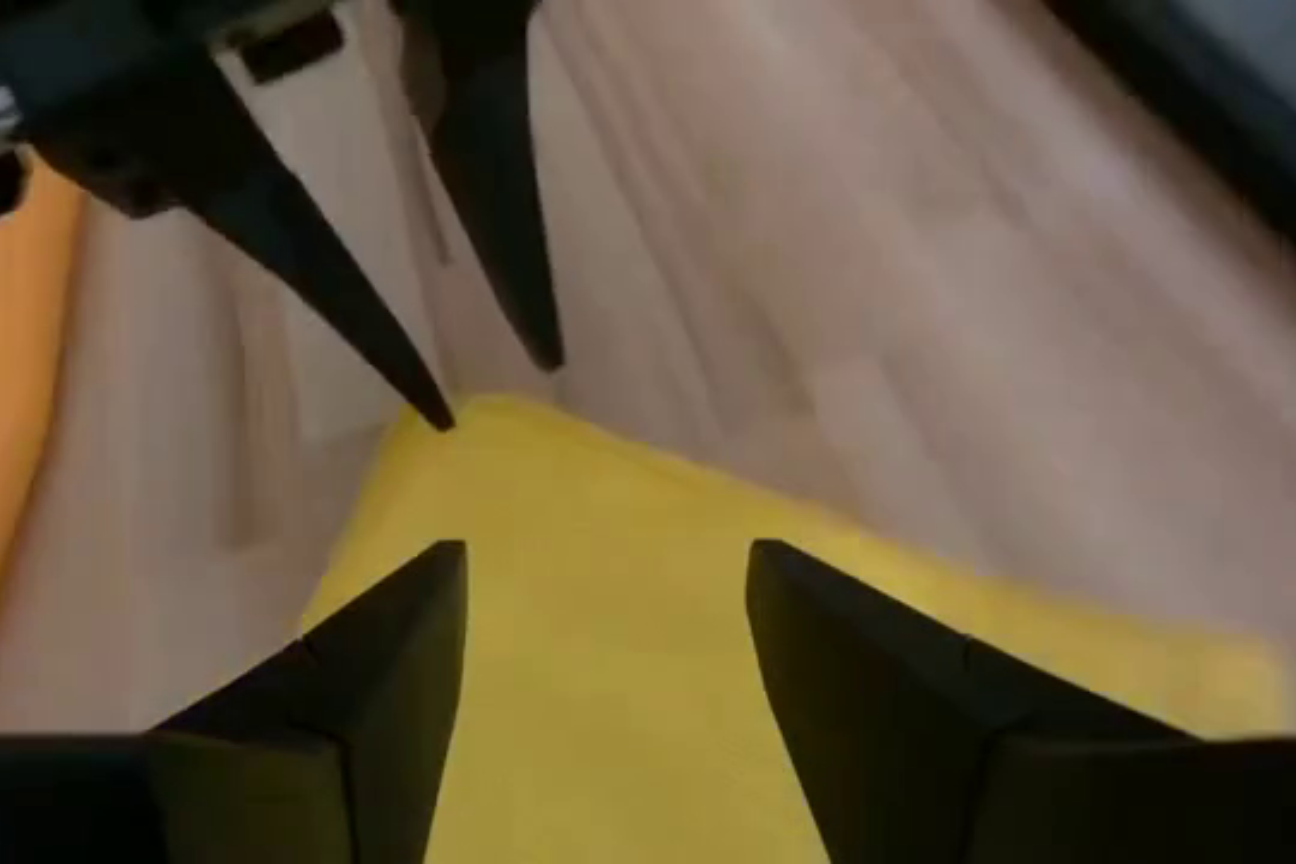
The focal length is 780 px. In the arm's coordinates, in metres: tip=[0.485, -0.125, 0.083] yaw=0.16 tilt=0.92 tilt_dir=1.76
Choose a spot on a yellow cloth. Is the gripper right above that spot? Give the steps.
Yellow cloth: at (618, 757)
Where the gripper would land: (608, 702)
Error right in the image: about 0.001 m
Error up in the image: about -0.011 m
Image right, in the arm's axes = (cos(yaw), sin(yaw)) = (cos(0.16), sin(0.16)) = (0.987, 0.159)
Image up, in the arm's axes = (-sin(yaw), cos(yaw)) = (-0.159, 0.987)
Move = error right * image right + error up * image up = 0.001 * (0.987, 0.159) + (-0.011) * (-0.159, 0.987) = (0.003, -0.011) m
New position = tip + move = (0.485, -0.125) + (0.003, -0.011) = (0.488, -0.136) m
Distance to move = sqrt(0.003^2 + (-0.011)^2) = 0.011 m
Lined up (within 0.02 m)? 0.011 < 0.02, so yes
